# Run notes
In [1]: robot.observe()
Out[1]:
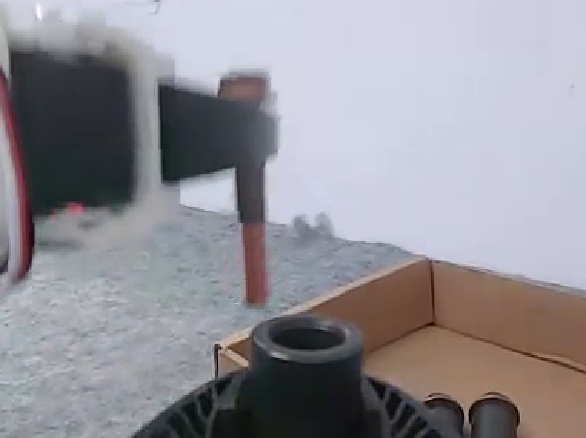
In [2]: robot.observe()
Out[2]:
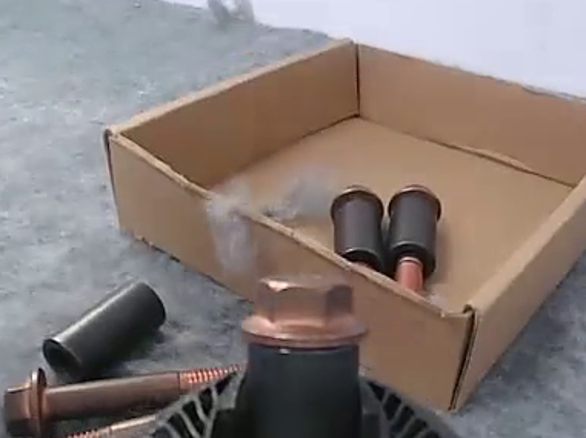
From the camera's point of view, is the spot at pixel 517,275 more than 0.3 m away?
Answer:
no
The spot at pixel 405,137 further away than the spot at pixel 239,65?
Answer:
no
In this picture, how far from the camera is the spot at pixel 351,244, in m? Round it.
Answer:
0.23 m
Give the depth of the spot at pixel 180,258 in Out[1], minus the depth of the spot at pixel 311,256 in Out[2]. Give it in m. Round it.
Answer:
0.29 m
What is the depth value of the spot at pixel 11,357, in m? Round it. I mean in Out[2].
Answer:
0.21 m
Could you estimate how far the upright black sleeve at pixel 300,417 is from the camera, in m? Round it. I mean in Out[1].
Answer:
0.11 m
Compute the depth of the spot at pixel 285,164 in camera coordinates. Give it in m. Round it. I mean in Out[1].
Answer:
0.55 m
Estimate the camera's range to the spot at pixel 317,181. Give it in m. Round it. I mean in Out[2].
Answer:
0.30 m
